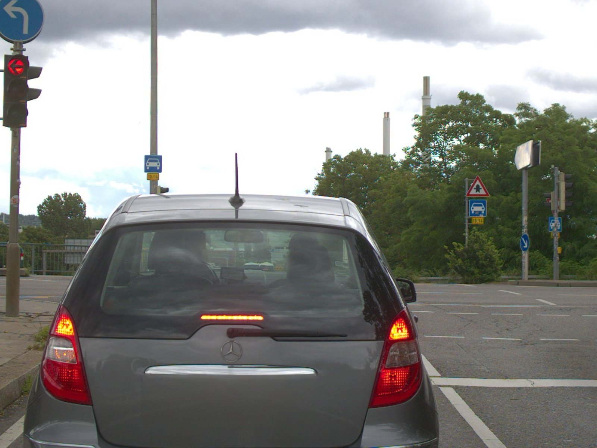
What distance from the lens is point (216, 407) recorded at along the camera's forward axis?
5047mm

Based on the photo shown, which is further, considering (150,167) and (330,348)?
(150,167)

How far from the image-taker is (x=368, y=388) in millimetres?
5087

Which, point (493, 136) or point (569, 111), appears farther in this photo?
point (493, 136)

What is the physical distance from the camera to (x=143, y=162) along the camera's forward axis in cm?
4350

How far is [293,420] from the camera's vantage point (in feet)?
16.5

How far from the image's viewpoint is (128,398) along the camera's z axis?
506cm

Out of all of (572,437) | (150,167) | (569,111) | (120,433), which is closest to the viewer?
(120,433)

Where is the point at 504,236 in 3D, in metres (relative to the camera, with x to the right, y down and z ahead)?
(8.91, 0.55, 55.28)

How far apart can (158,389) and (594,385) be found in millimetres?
7088

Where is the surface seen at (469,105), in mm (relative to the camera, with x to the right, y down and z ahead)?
(9852, -6800, 73661)

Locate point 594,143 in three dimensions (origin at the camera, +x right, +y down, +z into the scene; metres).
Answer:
(13.21, -3.57, 57.04)

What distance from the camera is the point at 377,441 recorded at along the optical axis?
16.7 ft

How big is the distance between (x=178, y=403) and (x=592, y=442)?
14.3 ft

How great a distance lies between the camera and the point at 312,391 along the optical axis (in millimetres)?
5118

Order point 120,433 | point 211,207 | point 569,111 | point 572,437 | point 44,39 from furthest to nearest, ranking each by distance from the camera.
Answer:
point 569,111, point 44,39, point 572,437, point 211,207, point 120,433

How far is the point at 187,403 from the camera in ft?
16.7

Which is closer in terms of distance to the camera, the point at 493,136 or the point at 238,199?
the point at 238,199

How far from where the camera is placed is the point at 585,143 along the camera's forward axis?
5362 centimetres

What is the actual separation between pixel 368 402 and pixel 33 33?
1120 centimetres

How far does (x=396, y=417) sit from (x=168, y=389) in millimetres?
922

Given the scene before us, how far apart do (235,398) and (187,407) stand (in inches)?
7.7

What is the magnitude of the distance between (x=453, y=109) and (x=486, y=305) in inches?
2130
